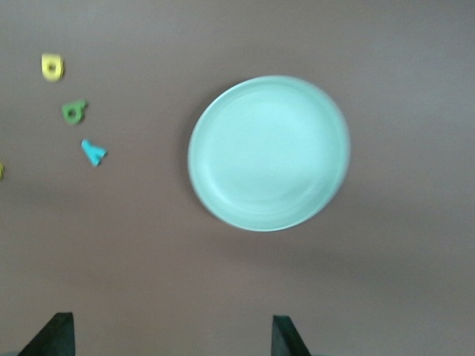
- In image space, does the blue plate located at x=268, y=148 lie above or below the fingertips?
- In the photo, the blue plate located at x=268, y=148 is above the fingertips.
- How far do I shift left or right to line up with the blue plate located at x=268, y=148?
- Lining my fingers up with the blue plate located at x=268, y=148 takes a sideways move of 4.1 in right.
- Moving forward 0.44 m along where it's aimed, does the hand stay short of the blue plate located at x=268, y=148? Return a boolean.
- False
